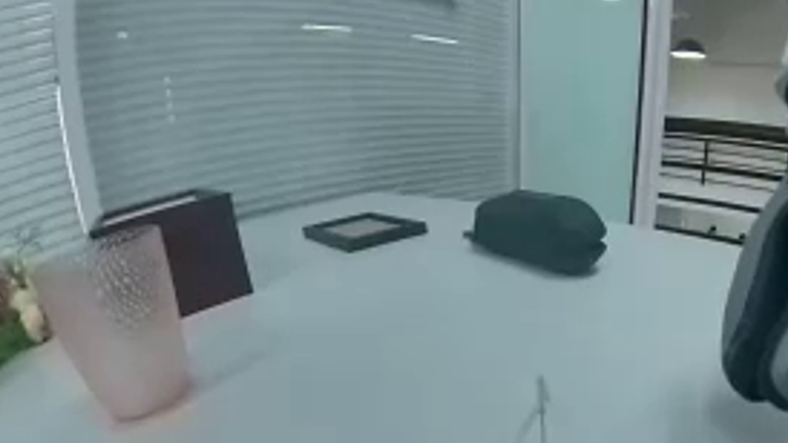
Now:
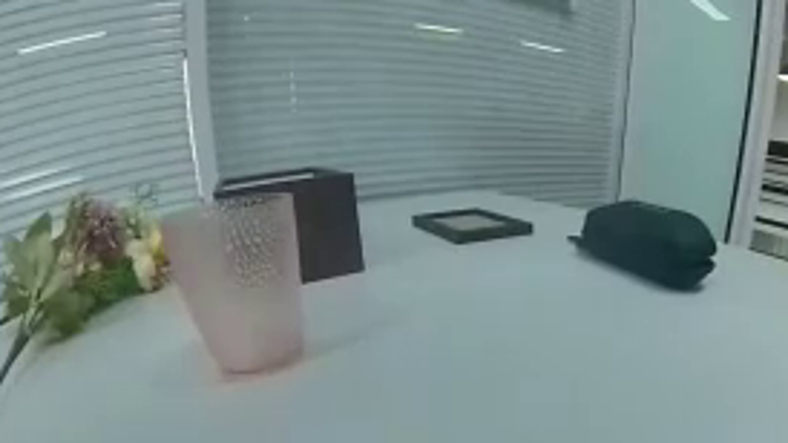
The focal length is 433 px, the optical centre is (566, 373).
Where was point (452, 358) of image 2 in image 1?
[344, 373]
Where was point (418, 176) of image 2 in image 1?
[311, 184]
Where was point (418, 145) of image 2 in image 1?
[307, 152]
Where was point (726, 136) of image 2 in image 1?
[622, 116]
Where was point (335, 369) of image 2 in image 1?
[227, 401]
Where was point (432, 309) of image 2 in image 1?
[324, 324]
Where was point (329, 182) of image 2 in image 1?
[208, 204]
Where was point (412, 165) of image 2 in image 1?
[305, 173]
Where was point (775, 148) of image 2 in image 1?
[672, 123]
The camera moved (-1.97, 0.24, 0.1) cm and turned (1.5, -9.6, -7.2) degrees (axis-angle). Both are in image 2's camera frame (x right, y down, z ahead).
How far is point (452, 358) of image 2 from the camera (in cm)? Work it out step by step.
Same point in image 1: (344, 373)
Lens distortion: too large to triangulate
Depth ~ 26.3 cm
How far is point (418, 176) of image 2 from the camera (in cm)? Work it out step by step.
Same point in image 1: (311, 184)
Lens distortion: too large to triangulate
Depth ~ 87.4 cm
